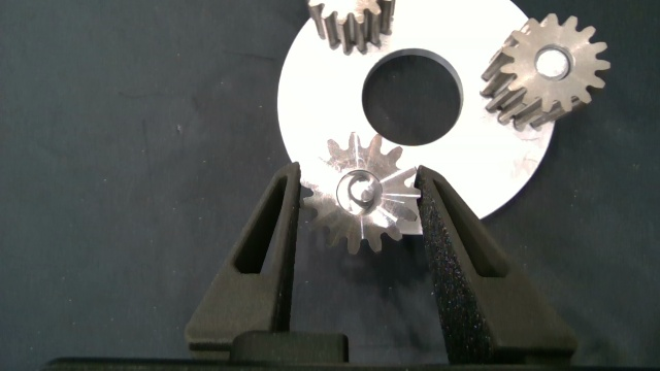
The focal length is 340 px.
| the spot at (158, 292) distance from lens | 7.2 inches |
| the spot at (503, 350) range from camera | 2.5 inches |
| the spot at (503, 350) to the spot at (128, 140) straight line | 8.0 inches |
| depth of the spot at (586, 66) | 5.4 inches |
